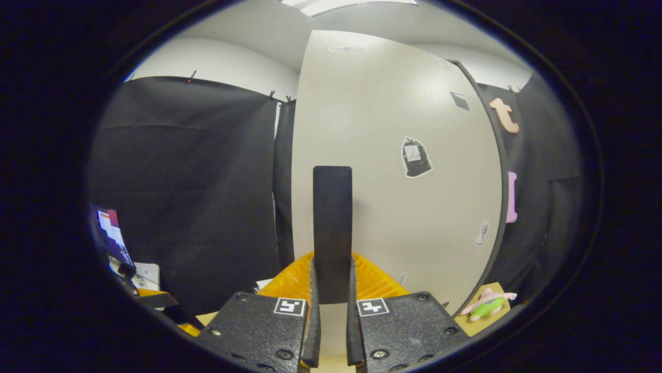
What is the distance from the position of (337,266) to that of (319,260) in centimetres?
1.5

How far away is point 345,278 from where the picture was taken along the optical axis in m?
0.116

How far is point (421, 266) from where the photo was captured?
129 mm

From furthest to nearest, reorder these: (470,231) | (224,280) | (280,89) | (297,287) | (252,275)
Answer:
(280,89) → (252,275) → (224,280) → (470,231) → (297,287)

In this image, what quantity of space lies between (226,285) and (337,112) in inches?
45.19

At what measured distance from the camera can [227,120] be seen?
2.814 feet

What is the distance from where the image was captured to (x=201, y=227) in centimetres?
74.0

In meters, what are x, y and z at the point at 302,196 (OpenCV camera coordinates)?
(-0.028, 0.007, 0.156)

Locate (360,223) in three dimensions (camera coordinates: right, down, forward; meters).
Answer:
(0.026, 0.035, 0.147)

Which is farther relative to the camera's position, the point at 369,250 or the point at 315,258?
the point at 369,250

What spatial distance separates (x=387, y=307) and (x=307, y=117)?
0.189 metres

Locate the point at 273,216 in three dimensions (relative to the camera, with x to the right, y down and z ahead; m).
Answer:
(-0.374, 0.196, 1.014)

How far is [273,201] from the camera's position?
1.052 m

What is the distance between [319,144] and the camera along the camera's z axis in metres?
0.157

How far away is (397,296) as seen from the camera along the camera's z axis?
63 millimetres

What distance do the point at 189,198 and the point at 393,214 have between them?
1.116 m

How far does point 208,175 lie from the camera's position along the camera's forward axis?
79.9cm

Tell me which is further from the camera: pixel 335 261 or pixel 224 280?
pixel 224 280

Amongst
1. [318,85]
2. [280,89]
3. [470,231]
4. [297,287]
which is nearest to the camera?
[297,287]

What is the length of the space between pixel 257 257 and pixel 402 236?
102.5cm

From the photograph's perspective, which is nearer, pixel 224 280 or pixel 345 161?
pixel 345 161

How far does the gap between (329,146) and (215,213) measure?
0.917 m

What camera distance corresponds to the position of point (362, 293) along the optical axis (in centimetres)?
7.7
